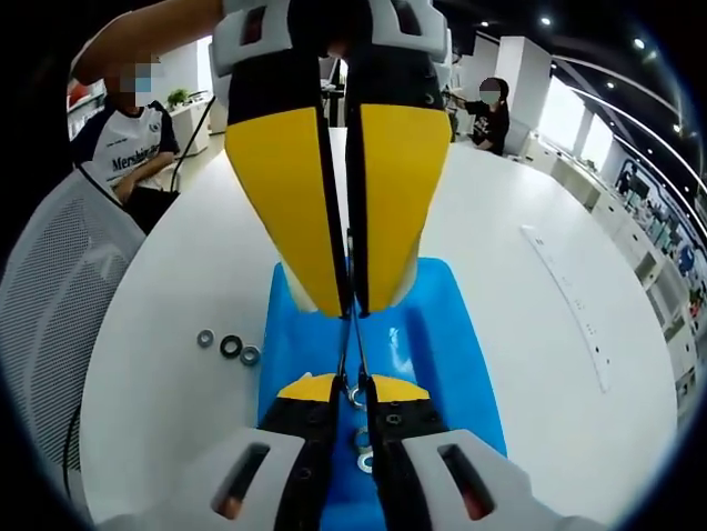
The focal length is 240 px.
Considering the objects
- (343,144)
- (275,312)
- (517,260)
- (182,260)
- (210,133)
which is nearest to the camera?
(275,312)

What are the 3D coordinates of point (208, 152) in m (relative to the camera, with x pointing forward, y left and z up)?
(2.436, 1.939, 1.514)

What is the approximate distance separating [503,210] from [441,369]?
1.099 ft

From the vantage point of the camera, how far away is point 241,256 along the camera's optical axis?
0.731 ft

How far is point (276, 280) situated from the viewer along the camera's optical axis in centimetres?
14.2

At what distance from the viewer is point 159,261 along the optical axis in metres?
0.206

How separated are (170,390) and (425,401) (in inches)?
7.09

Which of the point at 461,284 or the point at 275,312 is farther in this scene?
the point at 461,284

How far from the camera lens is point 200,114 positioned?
2212 millimetres

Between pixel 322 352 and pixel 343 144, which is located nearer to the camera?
pixel 322 352

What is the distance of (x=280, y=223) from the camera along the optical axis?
0.154 feet

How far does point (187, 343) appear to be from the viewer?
15.0cm

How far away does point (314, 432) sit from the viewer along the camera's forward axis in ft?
0.199

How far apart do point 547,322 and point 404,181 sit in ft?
0.874

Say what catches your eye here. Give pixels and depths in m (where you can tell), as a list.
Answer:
- blue container (443, 321): 0.154 m
- tweezers (361, 340)

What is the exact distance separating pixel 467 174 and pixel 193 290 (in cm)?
52.4

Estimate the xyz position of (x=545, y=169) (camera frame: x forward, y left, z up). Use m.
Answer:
(1.952, -2.313, 1.182)

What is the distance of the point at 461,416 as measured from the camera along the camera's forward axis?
11.3 cm
